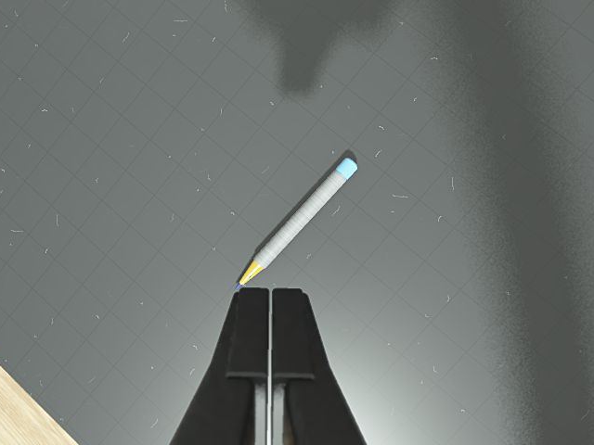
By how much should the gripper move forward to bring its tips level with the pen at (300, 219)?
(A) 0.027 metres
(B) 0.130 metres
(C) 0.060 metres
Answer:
(B) 0.130 metres
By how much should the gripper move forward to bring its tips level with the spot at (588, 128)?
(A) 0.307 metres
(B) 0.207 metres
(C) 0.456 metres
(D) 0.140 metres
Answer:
(D) 0.140 metres
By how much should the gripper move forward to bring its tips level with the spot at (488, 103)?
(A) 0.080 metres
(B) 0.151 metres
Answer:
(B) 0.151 metres
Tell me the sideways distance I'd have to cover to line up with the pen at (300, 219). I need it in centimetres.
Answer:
Right by 1.7 centimetres
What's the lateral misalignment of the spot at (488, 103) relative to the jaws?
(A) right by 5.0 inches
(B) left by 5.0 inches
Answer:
(A) right by 5.0 inches
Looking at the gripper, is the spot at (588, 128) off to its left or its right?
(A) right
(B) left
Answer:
(A) right
